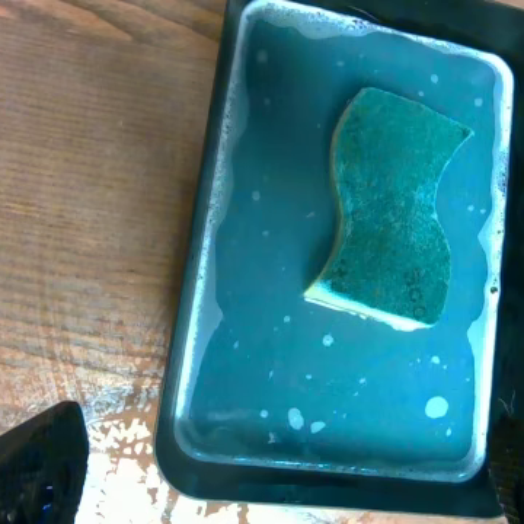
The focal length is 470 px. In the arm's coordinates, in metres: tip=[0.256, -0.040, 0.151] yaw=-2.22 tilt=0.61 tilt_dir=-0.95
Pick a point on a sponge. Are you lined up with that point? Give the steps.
Sponge: at (383, 278)
Spot straight below the gripper: (225, 361)
Gap right in the picture ≈ 0.077 m
Gap up in the picture ≈ 0.043 m
Picture right, in the arm's axes = (cos(yaw), sin(yaw)) = (cos(-2.22), sin(-2.22)) = (-0.605, -0.797)
Picture up, in the arm's axes = (-sin(yaw), cos(yaw)) = (0.797, -0.605)
Move = gap right * picture right + gap up * picture up = 0.077 * (-0.605, -0.797) + 0.043 * (0.797, -0.605) = (-0.012, -0.087) m
Target = tip + move = (0.256, -0.040) + (-0.012, -0.087) = (0.244, -0.127) m
Distance to move = sqrt((-0.012)^2 + (-0.087)^2) = 0.088 m
Lined up (within 0.02 m)? 0.088 >= 0.02, so no
